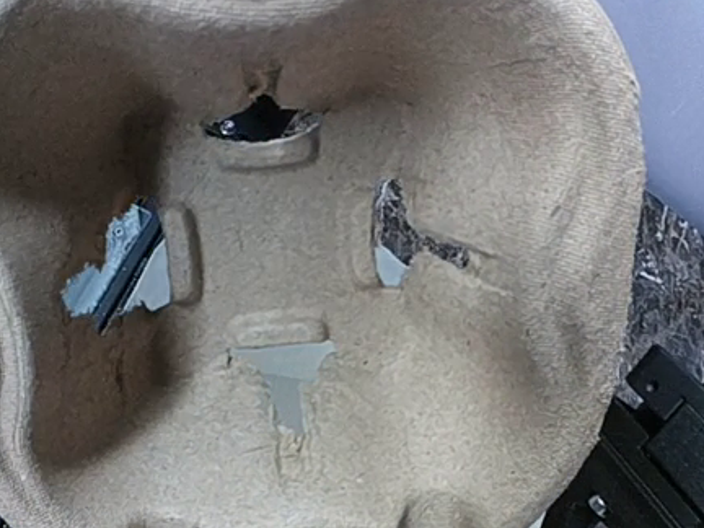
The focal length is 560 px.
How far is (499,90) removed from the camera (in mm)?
78

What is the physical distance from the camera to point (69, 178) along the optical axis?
0.271ft

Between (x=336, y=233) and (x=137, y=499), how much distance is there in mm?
61

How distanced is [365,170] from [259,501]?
6.3 cm

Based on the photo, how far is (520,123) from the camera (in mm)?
78

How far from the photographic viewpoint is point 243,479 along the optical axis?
0.303 feet

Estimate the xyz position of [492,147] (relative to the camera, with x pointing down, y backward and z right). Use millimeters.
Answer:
(-18, -84, 22)

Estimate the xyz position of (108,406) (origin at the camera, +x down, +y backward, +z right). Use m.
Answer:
(0.025, -0.092, -0.044)

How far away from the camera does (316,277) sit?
0.109 m

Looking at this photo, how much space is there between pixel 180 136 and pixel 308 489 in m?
0.067

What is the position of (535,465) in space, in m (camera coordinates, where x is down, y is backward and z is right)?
(0.033, -0.084, 0.030)

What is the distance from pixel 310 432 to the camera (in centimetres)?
10.1

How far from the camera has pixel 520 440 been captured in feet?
0.284

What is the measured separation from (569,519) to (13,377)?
14.2 centimetres

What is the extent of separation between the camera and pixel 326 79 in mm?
86

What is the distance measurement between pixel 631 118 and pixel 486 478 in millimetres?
62

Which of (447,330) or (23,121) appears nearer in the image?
(23,121)

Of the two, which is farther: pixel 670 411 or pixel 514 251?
pixel 670 411

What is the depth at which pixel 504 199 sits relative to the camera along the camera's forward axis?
0.084 metres

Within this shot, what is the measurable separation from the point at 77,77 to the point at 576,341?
83 millimetres

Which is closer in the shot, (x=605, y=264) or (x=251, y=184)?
(x=605, y=264)

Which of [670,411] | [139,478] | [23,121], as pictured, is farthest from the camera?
[670,411]

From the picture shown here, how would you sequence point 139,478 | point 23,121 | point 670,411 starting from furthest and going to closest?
1. point 670,411
2. point 139,478
3. point 23,121
